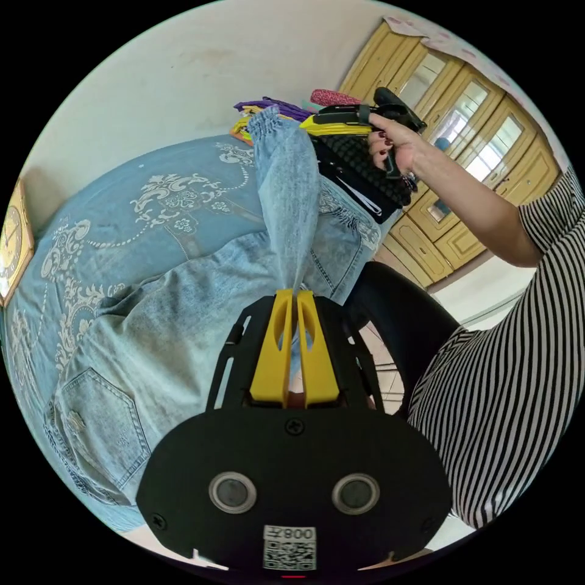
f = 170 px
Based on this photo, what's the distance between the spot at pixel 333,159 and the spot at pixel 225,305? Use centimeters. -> about 54.7 centimeters
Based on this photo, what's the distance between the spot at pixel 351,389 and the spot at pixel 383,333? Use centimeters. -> about 37.8 centimeters
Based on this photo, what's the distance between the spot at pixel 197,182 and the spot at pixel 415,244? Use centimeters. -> about 159.8 centimeters
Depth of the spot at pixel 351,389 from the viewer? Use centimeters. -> about 6.2 centimeters
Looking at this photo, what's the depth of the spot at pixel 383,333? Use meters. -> about 0.381 meters
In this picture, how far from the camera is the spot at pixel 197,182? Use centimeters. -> about 37.2 centimeters
